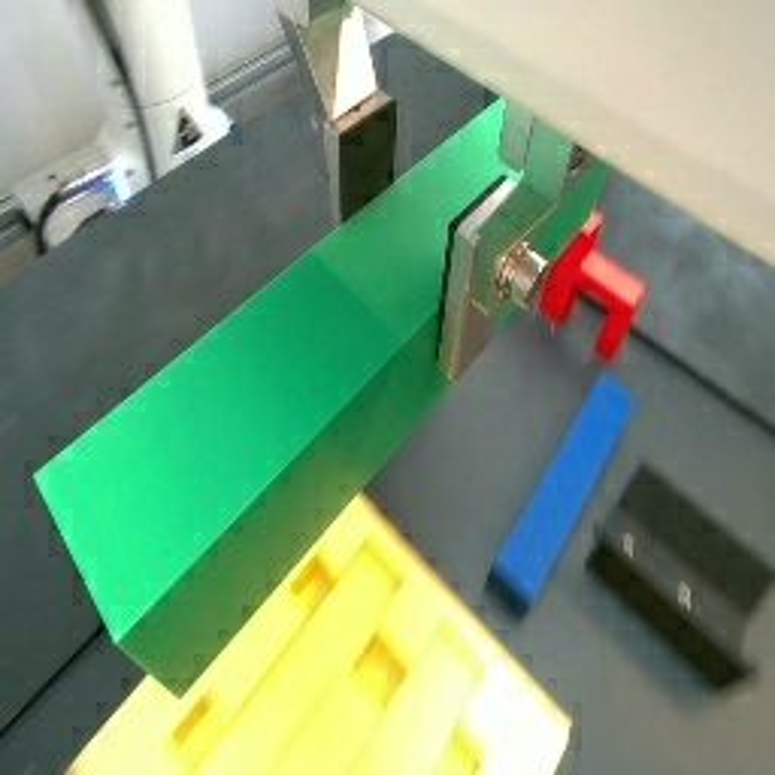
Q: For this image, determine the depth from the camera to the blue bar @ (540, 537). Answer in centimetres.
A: 38.6cm.
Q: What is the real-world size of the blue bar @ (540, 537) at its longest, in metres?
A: 0.197m.
